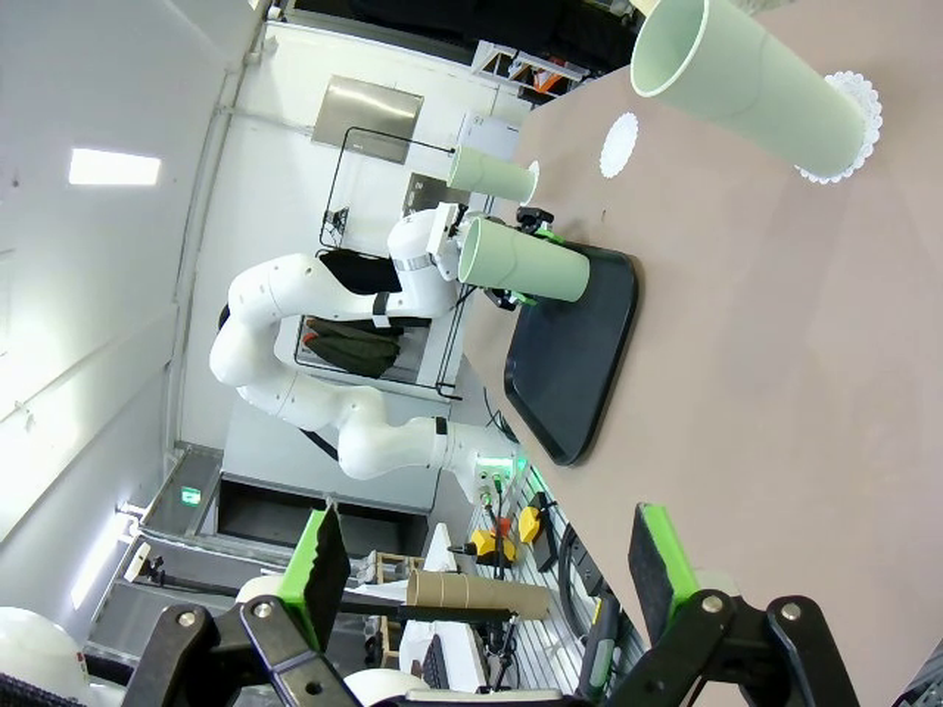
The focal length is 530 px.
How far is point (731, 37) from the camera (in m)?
0.23
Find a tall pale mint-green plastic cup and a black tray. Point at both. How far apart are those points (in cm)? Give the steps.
Tall pale mint-green plastic cup: at (705, 59), depth ~ 24.1 cm
Black tray: at (568, 345), depth ~ 70.3 cm
Offset in the image plane ~ 14.2 cm
Depth offset = 70.3 - 24.1 = 46.2 cm
Total distance = sqrt(offset in the image plane**2 + depth offset**2) = sqrt(14.2**2 + 46.2**2) = 48.3 cm
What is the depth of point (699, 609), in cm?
9.3
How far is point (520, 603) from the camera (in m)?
0.89
